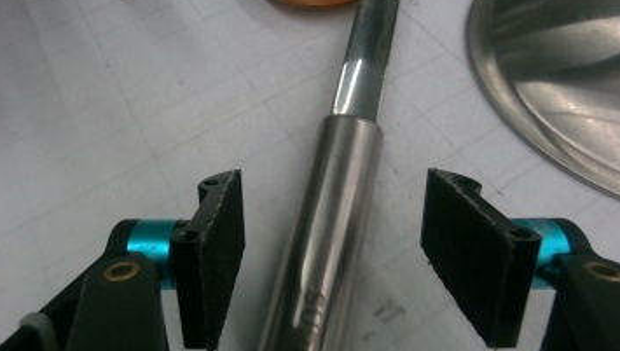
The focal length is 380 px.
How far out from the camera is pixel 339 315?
102mm

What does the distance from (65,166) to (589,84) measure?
0.663ft

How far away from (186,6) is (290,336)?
16.0 centimetres

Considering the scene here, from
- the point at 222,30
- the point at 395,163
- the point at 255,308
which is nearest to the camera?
the point at 255,308

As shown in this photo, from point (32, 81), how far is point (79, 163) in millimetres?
55

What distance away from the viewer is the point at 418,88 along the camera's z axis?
0.505 ft

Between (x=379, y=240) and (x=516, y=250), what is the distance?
6.2cm

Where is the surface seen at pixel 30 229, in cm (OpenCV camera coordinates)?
(-9.9, 1.9, 13.0)

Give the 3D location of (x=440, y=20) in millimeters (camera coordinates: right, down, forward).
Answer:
(58, -69, 172)

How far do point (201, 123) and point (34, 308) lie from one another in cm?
8.5

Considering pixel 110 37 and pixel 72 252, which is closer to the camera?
pixel 72 252

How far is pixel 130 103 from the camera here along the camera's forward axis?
0.155 metres

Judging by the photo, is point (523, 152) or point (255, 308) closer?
point (255, 308)

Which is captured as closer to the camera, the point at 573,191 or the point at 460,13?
the point at 573,191

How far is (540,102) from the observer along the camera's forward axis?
0.474ft

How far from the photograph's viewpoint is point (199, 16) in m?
0.179

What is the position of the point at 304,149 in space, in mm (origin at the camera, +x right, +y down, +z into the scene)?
(-2, -10, 142)

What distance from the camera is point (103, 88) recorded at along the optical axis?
160 mm

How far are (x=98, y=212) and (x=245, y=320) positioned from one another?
2.62 inches

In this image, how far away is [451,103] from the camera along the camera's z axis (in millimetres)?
150

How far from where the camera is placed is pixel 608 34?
158mm

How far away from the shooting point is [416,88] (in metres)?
0.154

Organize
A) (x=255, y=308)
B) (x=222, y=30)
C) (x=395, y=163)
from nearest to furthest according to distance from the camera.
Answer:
(x=255, y=308) → (x=395, y=163) → (x=222, y=30)
